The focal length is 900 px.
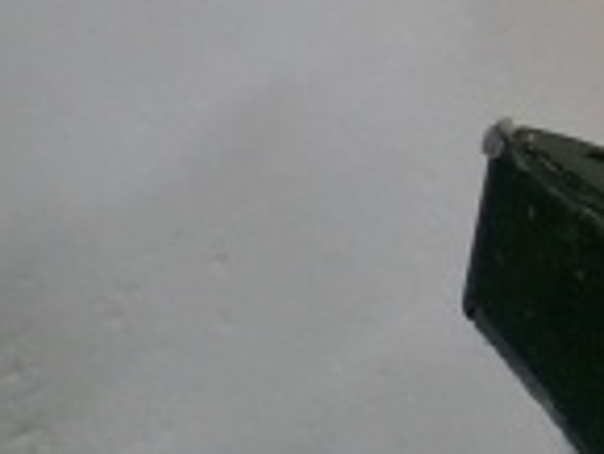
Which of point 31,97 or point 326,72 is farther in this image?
point 326,72

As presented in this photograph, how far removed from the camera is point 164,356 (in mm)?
135

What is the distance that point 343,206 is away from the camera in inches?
6.13

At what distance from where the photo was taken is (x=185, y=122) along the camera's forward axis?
0.15 metres

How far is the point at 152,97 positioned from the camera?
151mm

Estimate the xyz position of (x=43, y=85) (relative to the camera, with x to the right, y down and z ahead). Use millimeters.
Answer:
(-43, -24, 145)

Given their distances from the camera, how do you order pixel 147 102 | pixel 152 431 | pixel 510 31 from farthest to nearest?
pixel 510 31, pixel 147 102, pixel 152 431

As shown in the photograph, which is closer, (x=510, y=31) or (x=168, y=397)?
(x=168, y=397)

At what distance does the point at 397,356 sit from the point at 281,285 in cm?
2.1

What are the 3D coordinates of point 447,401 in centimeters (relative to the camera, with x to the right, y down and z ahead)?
(2.1, 2.7, 14.9)

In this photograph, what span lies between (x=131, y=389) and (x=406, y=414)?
4.2 centimetres

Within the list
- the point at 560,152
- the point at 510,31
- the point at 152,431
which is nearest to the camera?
the point at 560,152

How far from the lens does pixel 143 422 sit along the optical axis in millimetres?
130

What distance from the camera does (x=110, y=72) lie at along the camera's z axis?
5.93 inches

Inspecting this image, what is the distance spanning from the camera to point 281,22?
0.17m

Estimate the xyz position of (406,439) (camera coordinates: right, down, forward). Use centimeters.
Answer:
(1.5, 3.2, 14.4)

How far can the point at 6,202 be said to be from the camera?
135 millimetres

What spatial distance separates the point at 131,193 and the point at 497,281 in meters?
0.06

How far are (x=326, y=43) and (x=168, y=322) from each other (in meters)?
0.06

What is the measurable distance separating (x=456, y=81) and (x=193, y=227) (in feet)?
0.19

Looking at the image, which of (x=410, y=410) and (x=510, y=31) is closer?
(x=410, y=410)

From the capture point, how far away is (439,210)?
0.16m

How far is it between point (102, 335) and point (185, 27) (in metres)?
0.06
